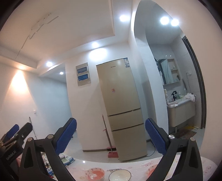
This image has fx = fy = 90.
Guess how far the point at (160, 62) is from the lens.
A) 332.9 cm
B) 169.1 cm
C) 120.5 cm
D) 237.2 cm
B) 169.1 cm
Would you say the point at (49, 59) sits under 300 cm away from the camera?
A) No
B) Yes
B) Yes
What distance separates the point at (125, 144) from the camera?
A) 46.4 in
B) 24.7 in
A) 46.4 in
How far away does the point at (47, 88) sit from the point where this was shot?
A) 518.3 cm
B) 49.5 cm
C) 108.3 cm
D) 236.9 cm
D) 236.9 cm
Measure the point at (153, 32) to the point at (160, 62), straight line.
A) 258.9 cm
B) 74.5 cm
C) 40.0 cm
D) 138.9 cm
B) 74.5 cm
